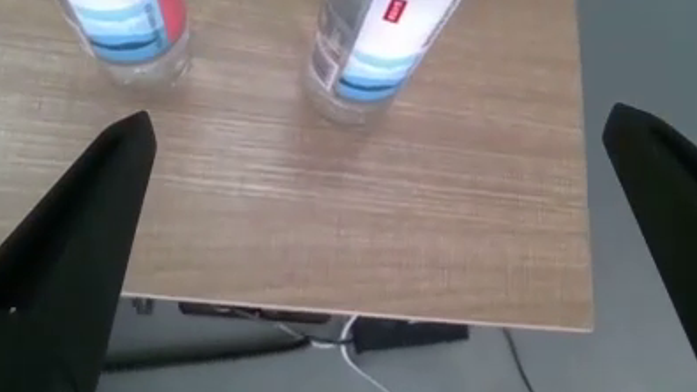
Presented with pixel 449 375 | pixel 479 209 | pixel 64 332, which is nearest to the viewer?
pixel 64 332

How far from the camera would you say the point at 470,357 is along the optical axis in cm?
112.3

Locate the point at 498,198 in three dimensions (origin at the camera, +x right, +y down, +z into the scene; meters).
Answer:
(0.093, 0.001, 0.361)

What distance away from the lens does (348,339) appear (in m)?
1.086

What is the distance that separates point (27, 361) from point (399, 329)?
3.510ft

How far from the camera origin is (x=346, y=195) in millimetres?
343

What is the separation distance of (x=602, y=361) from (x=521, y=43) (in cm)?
94.2

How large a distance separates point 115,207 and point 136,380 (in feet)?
3.331

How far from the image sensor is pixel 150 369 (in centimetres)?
102.0

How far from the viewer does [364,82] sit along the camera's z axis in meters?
0.279

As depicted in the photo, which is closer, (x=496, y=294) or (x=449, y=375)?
(x=496, y=294)

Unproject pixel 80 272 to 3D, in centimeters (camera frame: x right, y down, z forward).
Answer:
(-4.2, 1.2, 8.9)

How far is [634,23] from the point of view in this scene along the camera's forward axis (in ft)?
4.273

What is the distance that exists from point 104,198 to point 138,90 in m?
0.249

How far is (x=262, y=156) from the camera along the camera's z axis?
33.8 centimetres

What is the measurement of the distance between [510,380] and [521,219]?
86.1 cm

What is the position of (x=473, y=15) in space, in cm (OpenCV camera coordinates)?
(8.5, -12.3, 38.6)

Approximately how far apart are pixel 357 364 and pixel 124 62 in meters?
0.891

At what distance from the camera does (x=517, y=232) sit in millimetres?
360

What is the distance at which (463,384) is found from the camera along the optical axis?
3.651 ft

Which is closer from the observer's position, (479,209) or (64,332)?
(64,332)

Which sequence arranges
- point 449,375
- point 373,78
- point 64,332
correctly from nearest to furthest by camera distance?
point 64,332 → point 373,78 → point 449,375

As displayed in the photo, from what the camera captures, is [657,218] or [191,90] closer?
[657,218]
